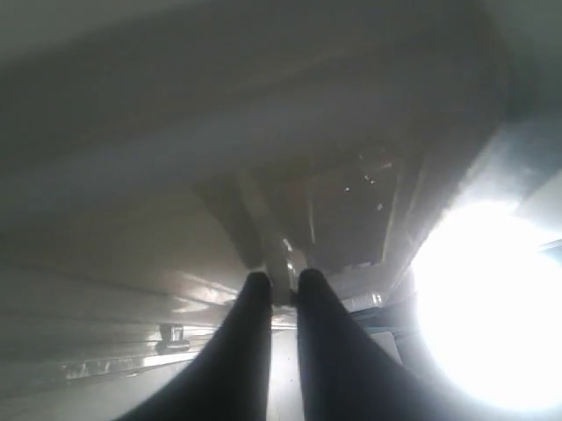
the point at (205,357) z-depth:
7.8 cm
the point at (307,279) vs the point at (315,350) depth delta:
3.0 cm
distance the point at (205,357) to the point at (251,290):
2.7 cm
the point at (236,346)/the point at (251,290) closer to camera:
the point at (236,346)
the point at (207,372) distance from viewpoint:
7.2 cm
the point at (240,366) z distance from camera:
7.6 cm
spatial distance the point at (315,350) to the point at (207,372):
1.9 cm
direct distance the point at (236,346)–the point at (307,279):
3.1 cm
